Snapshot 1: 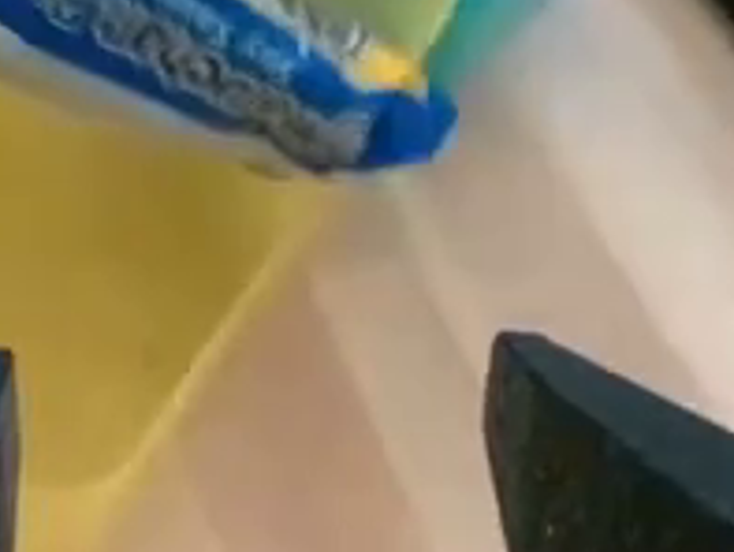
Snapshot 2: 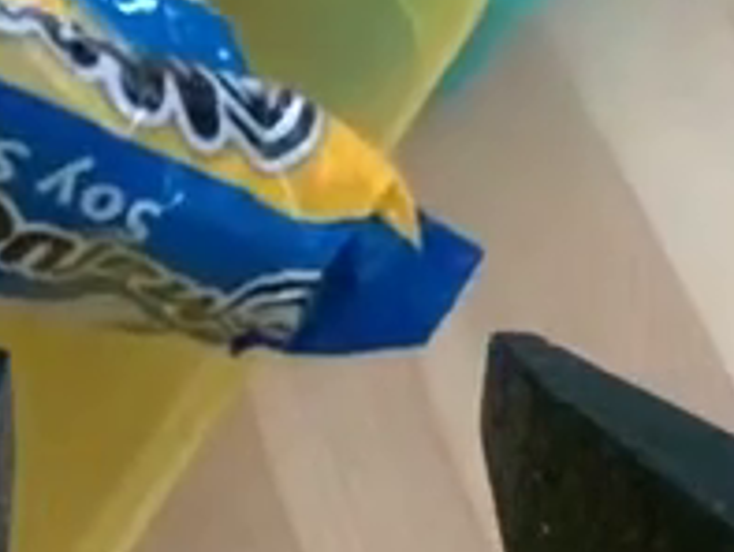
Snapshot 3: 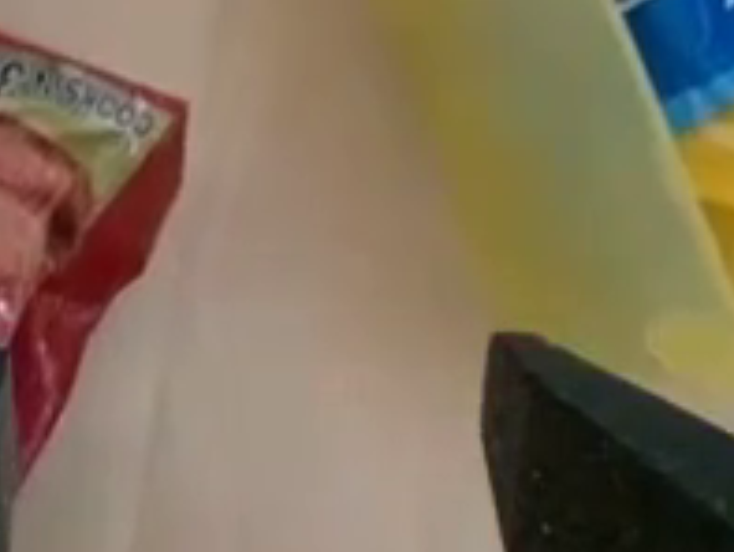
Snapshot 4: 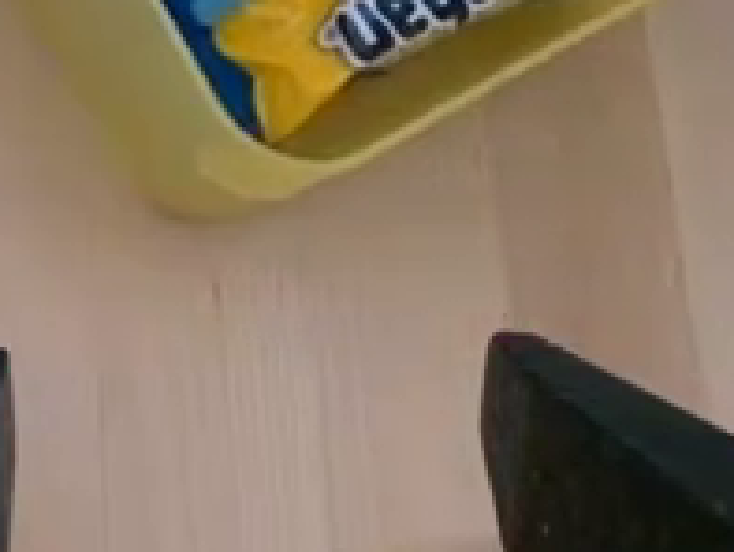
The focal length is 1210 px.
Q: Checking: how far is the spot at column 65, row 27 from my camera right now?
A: 24.0 centimetres
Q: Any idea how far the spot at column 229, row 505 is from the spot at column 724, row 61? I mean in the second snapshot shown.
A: 16.4 centimetres
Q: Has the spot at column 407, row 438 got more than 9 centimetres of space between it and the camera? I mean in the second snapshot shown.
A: yes
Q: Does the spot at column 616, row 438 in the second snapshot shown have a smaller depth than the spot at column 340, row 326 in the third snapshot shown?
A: yes
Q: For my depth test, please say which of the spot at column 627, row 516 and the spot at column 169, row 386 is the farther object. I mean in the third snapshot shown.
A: the spot at column 169, row 386
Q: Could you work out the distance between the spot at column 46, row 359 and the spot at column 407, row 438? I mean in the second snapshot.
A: 6.7 centimetres
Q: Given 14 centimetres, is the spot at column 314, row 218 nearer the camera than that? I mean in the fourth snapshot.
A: no
